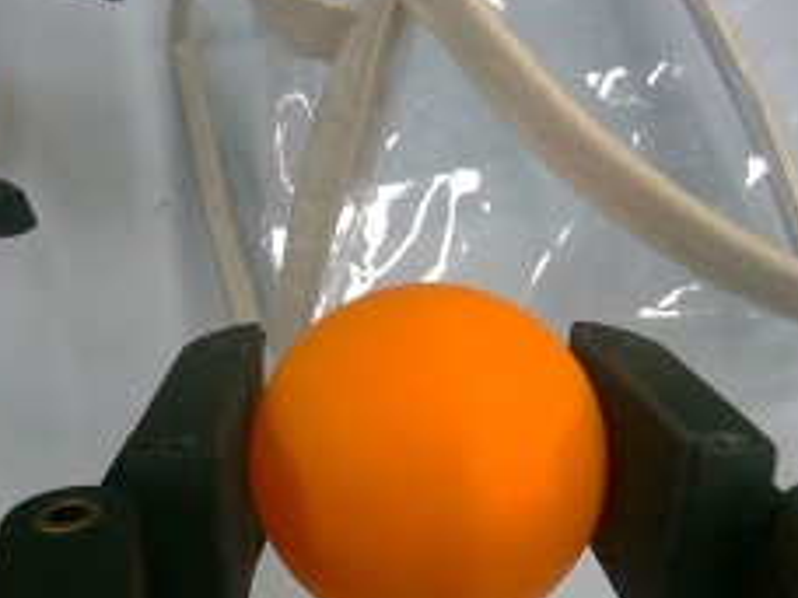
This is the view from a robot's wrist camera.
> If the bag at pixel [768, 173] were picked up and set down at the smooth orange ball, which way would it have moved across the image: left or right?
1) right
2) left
2) left
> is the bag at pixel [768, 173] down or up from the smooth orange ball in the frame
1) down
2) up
2) up
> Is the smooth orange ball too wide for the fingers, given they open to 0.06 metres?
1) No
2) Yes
1) No
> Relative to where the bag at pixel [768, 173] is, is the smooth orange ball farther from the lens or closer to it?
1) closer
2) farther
1) closer
